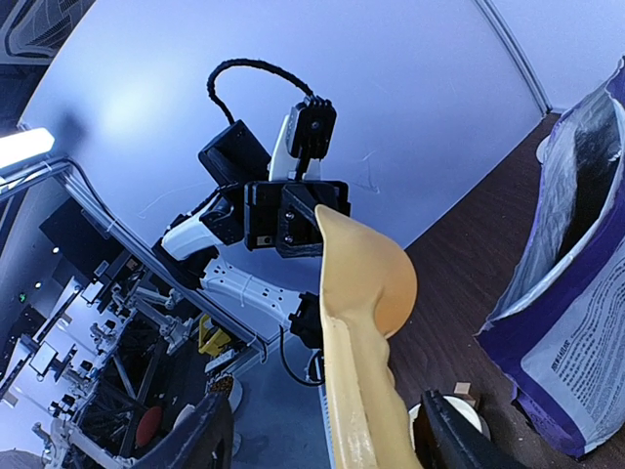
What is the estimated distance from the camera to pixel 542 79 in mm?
640

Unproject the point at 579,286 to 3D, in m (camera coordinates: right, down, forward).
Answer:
(0.137, 0.028, 0.134)

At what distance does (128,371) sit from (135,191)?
353.4 centimetres

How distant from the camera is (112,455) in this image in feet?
2.329

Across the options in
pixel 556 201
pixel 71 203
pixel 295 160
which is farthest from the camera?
pixel 71 203

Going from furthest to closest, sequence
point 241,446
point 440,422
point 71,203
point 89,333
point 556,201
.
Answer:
point 89,333, point 71,203, point 241,446, point 556,201, point 440,422

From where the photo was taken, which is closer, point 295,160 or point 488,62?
point 295,160

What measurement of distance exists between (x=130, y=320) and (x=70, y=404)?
1.324 metres

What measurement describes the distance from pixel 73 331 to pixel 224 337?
126.71 inches

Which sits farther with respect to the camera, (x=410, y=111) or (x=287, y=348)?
(x=287, y=348)

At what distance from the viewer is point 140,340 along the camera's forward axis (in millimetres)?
3531

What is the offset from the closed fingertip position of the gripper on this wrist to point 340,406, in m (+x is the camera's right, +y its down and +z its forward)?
(0.005, -0.001, 0.001)

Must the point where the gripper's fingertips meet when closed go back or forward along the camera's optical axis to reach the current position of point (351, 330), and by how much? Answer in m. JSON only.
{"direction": "forward", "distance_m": 0.028}

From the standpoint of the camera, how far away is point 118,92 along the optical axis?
595mm

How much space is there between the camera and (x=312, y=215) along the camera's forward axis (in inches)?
9.89

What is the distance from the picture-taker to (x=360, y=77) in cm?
65.5

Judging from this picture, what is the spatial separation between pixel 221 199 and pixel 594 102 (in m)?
0.395

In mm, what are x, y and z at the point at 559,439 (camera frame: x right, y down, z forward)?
(210, 180, 194)

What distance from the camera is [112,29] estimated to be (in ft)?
1.759

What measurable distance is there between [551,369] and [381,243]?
0.125 metres

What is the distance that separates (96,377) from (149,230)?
3069mm

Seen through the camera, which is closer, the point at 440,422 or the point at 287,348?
the point at 440,422

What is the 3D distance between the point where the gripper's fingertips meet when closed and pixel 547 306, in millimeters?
121

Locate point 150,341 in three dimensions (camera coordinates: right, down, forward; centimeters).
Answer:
(-206.3, 135.3, 360.4)

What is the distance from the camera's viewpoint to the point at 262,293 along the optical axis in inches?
23.46

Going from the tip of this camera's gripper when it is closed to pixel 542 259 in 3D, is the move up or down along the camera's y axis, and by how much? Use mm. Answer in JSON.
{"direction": "up", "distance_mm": 40}

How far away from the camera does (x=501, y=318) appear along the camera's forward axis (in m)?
0.126
